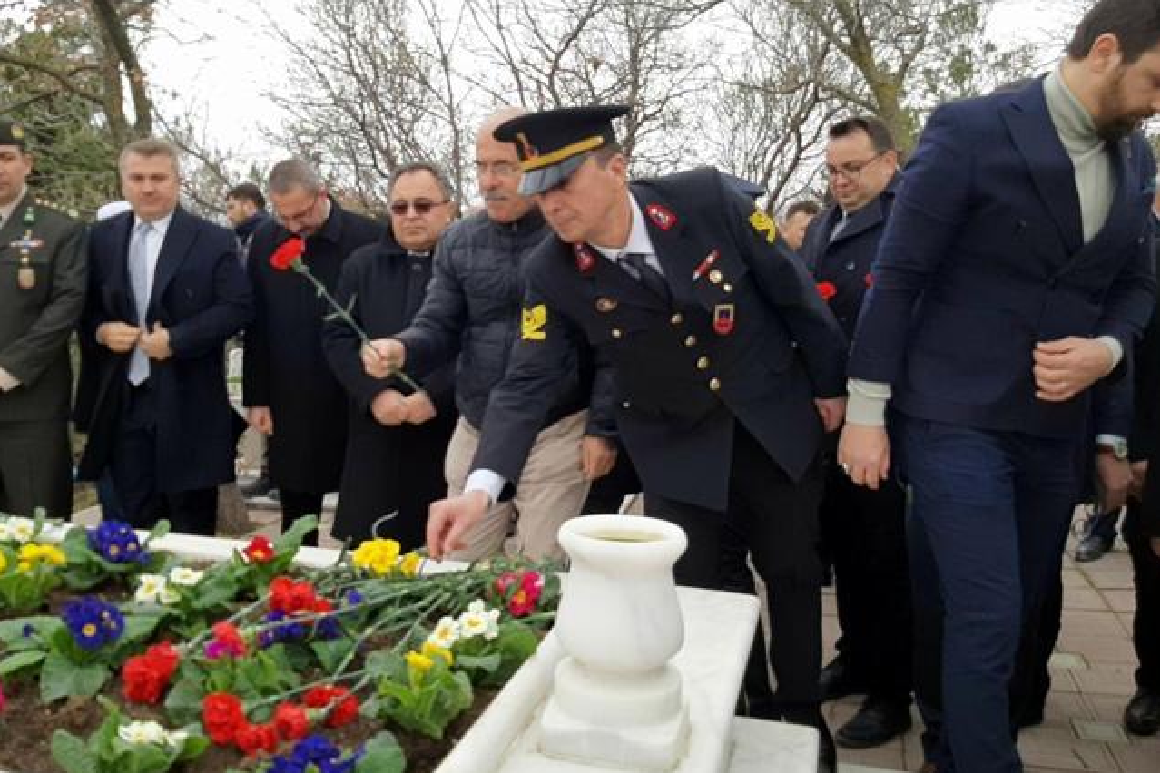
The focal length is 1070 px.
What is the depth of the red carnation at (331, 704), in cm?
183.2
